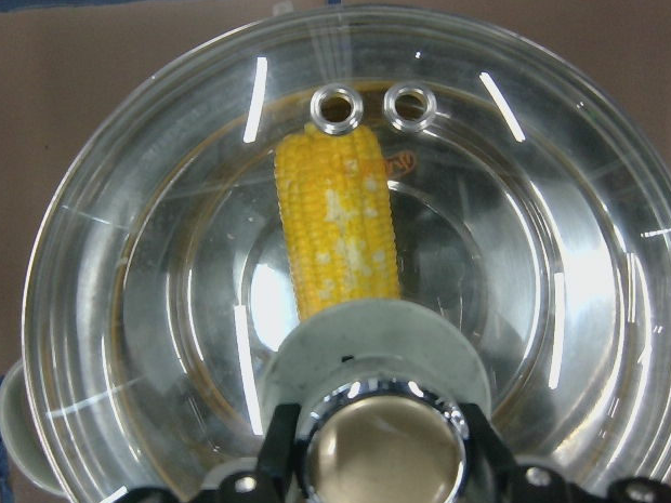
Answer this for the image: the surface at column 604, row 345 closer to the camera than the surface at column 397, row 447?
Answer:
no
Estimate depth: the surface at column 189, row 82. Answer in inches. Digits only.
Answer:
7.0
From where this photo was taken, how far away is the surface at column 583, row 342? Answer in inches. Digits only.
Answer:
8.9
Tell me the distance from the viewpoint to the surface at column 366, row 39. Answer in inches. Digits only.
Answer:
7.1
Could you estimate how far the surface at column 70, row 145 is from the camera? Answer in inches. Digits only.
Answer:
12.2
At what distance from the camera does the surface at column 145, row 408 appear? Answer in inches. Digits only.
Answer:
8.5
